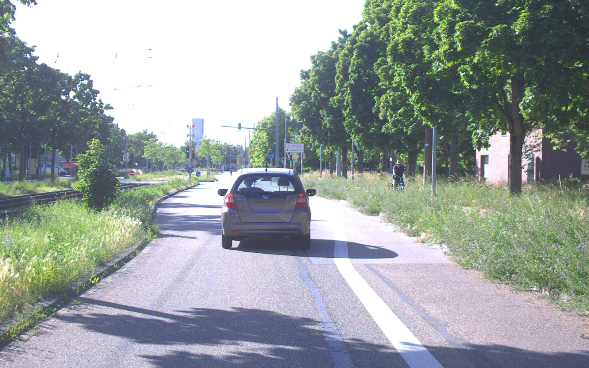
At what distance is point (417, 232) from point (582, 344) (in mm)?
14345

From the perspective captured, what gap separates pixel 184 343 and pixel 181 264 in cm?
727

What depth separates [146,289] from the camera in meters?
12.8

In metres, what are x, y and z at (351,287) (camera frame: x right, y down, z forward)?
(0.74, 1.35, 13.27)

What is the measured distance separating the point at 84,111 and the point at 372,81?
26653 millimetres

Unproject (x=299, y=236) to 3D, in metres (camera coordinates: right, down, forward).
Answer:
(0.13, 1.00, 18.74)

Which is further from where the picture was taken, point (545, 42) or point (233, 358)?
point (545, 42)

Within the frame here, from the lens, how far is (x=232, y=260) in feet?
55.2

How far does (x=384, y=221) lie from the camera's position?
2870 centimetres

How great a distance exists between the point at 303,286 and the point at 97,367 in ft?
18.3

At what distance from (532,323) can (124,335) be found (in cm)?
395

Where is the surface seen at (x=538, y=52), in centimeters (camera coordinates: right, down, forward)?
(547, -282, 2339)

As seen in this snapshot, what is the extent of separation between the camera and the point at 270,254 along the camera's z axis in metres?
18.2

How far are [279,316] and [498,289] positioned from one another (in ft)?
12.2

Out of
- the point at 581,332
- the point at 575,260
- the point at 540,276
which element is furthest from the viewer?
the point at 540,276

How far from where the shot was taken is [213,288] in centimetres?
1297

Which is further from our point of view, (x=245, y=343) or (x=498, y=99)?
(x=498, y=99)

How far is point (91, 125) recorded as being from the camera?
7882 cm

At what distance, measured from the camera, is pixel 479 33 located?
24.5 m

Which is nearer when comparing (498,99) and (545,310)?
(545,310)

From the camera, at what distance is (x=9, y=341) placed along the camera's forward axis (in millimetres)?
8773

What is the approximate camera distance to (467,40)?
24646 mm

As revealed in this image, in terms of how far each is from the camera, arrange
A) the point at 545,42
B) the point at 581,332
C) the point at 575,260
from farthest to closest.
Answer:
the point at 545,42 → the point at 575,260 → the point at 581,332
